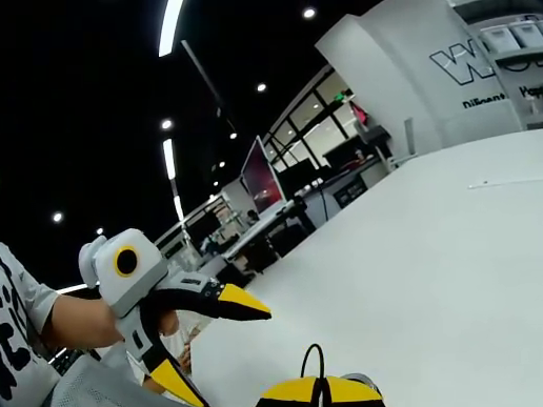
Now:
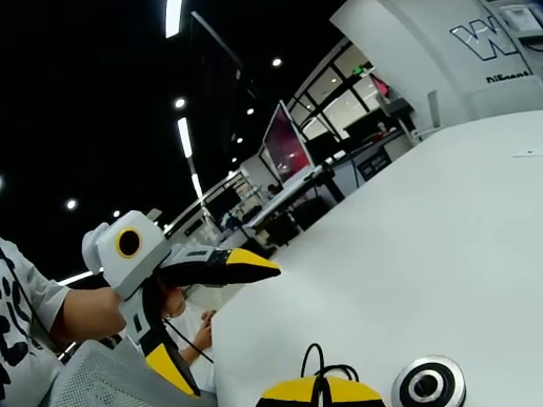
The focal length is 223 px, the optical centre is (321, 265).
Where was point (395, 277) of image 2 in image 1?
[343, 307]
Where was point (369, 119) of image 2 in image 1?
[348, 146]
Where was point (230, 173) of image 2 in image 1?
[212, 196]
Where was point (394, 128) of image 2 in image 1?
[371, 156]
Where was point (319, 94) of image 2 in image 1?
[301, 120]
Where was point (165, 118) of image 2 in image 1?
[151, 138]
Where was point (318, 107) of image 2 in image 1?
[299, 133]
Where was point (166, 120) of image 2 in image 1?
[152, 140]
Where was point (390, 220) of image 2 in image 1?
[349, 255]
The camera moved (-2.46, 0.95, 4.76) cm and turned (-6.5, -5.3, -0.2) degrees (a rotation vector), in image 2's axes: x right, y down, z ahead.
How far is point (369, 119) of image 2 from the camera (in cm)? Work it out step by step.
In image 1: (348, 146)
Lens distortion: too large to triangulate
Depth by eye ≈ 235.2 cm
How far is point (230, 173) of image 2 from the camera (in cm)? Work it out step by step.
In image 1: (212, 196)
Lens distortion: too large to triangulate
Depth by eye ≈ 460.5 cm
